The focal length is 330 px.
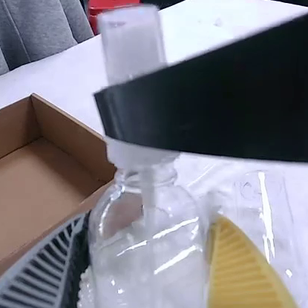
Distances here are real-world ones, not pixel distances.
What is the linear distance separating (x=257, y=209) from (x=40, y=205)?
0.613 feet

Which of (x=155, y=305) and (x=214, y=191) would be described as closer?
(x=155, y=305)

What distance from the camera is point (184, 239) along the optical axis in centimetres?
10.5

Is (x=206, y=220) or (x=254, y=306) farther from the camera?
(x=206, y=220)

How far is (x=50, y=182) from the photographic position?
1.041 feet

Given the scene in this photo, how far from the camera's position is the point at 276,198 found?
0.282 metres

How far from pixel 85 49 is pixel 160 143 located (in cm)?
51.2

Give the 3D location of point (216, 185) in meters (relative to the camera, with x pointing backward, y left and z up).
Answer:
(-0.299, -0.054, -0.027)

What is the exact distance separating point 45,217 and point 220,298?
0.231 metres

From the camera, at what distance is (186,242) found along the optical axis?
4.13 inches

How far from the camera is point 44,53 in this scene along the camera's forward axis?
545 millimetres

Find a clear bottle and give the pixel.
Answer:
[142, 253]

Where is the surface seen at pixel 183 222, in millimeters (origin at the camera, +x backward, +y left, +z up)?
(-106, -9, -21)

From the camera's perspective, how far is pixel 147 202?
0.330 feet

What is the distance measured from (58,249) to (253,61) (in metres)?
0.077

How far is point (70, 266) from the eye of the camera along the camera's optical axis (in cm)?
9.7

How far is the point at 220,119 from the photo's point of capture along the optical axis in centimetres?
7.3
